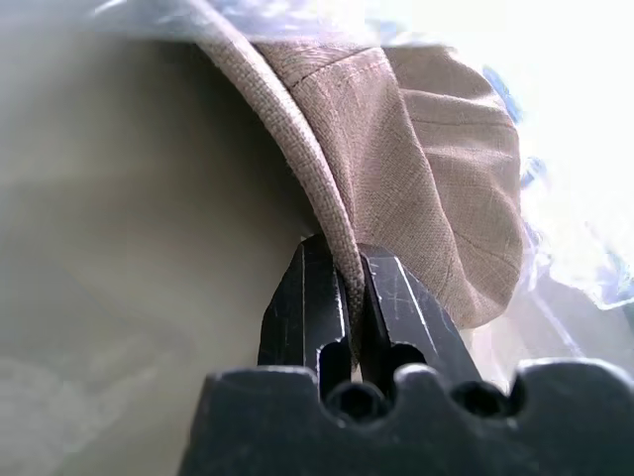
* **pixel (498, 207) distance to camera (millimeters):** 153
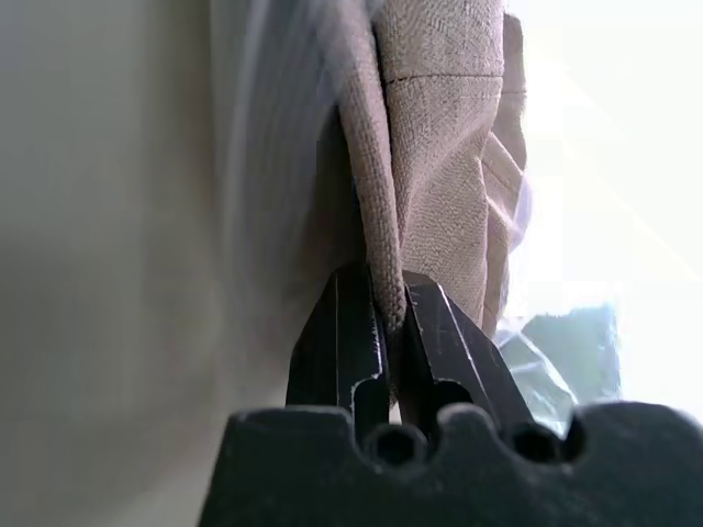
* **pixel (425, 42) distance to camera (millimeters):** 83
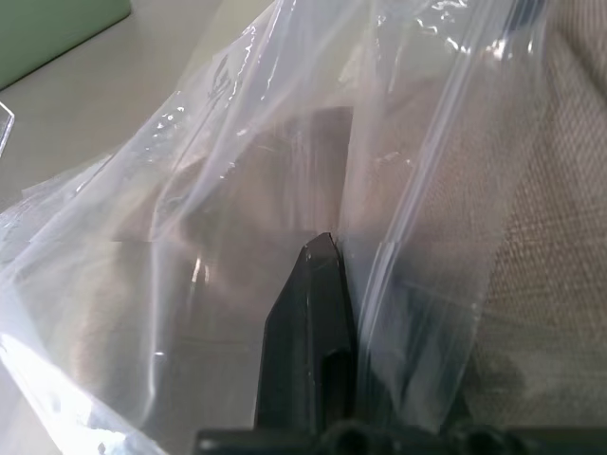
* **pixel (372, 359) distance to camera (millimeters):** 65
